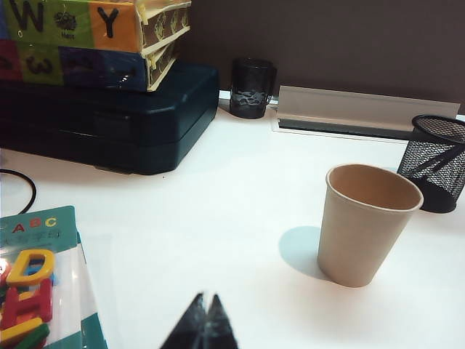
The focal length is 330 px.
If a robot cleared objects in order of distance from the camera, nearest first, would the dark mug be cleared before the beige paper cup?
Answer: No
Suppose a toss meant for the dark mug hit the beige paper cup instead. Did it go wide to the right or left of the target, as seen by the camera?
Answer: Right
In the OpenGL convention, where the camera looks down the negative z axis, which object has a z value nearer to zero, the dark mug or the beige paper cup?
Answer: The beige paper cup
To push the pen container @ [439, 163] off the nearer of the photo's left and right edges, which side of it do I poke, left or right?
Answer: Left
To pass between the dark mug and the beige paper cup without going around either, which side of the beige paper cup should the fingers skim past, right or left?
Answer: Left
